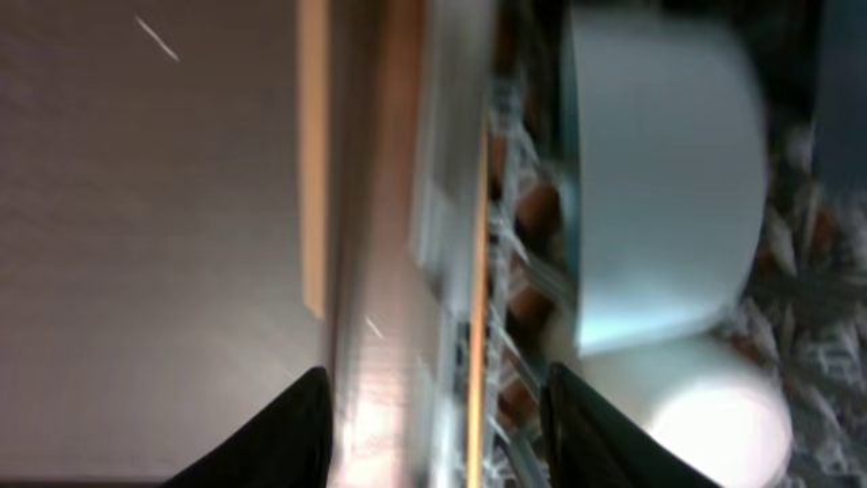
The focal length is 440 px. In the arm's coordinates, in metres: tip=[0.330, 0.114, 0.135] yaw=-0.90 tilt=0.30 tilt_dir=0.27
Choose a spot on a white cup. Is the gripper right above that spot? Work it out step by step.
White cup: at (705, 420)
Going straight down, the gripper lands at: (398, 265)
Error right in the picture ≈ 0.102 m
Error up in the picture ≈ -0.035 m
Picture right, in the arm's axes = (cos(yaw), sin(yaw)) = (cos(-0.90), sin(-0.90)) = (0.622, -0.783)
Picture up, in the arm's axes = (-sin(yaw), cos(yaw)) = (0.783, 0.622)
Move = error right × picture right + error up × picture up = 0.102 × (0.622, -0.783) + (-0.035) × (0.783, 0.622) = (0.036, -0.102) m
Goal = tip + move = (0.330, 0.114) + (0.036, -0.102) = (0.366, 0.012) m
Distance to move = √(0.036² + (-0.102)²) = 0.108 m
Lined up (within 0.02 m)? 0.108 ≥ 0.02, so no
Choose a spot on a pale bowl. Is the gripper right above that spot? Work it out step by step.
Pale bowl: at (663, 176)
Going straight down, the gripper lands at: (398, 265)
Error right in the picture ≈ 0.064 m
Error up in the picture ≈ 0.048 m
Picture right, in the arm's axes = (cos(yaw), sin(yaw)) = (cos(-0.90), sin(-0.90)) = (0.622, -0.783)
Picture up, in the arm's axes = (-sin(yaw), cos(yaw)) = (0.783, 0.622)
Move = error right × picture right + error up × picture up = 0.064 × (0.622, -0.783) + 0.048 × (0.783, 0.622) = (0.077, -0.020) m
Goal = tip + move = (0.330, 0.114) + (0.077, -0.020) = (0.407, 0.094) m
Distance to move = √(0.077² + (-0.020)²) = 0.080 m
Lined up (within 0.02 m)? 0.080 ≥ 0.02, so no
